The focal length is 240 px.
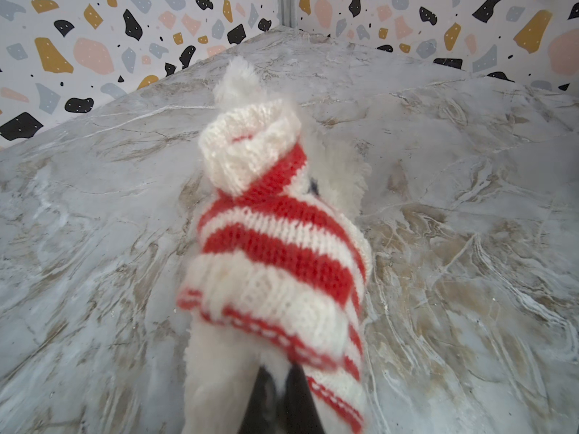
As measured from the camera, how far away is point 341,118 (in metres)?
0.391

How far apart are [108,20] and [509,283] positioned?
695 millimetres

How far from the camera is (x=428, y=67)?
0.481 metres

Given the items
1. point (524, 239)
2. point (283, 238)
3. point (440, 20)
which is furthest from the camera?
point (440, 20)

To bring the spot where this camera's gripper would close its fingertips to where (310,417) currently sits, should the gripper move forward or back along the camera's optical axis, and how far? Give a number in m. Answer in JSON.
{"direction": "back", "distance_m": 0.030}

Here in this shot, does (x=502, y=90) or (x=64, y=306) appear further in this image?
(x=502, y=90)

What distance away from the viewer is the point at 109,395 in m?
0.177

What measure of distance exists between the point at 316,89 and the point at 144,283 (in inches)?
15.70

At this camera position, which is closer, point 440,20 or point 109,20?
point 109,20

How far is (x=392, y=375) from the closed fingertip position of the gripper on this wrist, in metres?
0.135

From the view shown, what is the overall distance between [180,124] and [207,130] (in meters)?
0.358

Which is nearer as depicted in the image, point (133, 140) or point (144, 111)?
point (133, 140)

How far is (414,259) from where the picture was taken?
0.788 feet

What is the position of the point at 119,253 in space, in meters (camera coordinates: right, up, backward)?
(-0.184, -0.037, -0.254)

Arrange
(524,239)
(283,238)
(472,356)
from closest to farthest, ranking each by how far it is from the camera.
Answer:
1. (283,238)
2. (472,356)
3. (524,239)

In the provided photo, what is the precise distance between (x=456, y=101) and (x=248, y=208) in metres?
0.447

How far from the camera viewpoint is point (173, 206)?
0.959ft

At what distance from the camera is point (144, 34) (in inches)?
19.56

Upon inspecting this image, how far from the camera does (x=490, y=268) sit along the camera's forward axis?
23.2 centimetres

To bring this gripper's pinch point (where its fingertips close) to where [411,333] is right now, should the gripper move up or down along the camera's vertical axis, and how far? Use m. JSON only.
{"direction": "down", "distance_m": 0.034}

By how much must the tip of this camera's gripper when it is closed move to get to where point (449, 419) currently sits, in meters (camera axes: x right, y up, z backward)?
(0.114, -0.074, -0.074)

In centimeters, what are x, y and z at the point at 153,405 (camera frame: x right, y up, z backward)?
(-10.3, -13.2, -17.3)

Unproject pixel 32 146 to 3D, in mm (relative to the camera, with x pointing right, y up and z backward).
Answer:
(-421, 108, -385)

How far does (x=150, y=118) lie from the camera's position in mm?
420

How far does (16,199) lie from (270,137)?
41.7cm

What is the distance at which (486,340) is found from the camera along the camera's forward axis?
19.6 cm

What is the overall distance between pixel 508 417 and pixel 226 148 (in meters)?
0.241
